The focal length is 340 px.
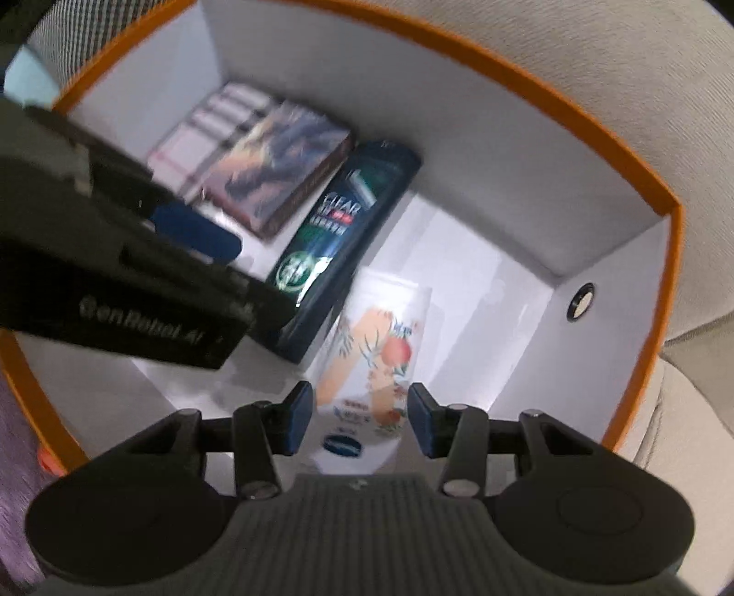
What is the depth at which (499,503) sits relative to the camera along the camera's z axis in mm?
51

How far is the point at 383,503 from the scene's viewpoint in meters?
0.05

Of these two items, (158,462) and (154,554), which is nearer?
(154,554)

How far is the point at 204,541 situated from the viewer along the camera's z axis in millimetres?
41

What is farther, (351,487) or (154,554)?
(351,487)

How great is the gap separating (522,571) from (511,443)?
5.2 cm

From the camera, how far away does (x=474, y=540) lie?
0.140 feet

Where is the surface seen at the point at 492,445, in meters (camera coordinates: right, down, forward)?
(0.036, 0.037, 0.084)

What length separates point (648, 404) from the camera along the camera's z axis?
0.512 ft

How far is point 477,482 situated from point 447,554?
0.83 inches

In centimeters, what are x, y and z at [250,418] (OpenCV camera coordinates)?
(-3.0, 2.9, 8.7)

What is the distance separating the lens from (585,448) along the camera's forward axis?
64 millimetres

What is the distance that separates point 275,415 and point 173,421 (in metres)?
0.03

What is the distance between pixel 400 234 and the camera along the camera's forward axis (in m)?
0.19

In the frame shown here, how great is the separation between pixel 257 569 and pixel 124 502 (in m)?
0.03

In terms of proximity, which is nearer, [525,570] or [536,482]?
[525,570]

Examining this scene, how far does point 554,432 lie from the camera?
0.07 meters

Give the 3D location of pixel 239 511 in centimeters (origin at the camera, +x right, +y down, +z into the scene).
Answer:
(-2.1, 3.5, 4.9)

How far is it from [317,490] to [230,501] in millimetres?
16

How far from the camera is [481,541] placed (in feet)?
0.14
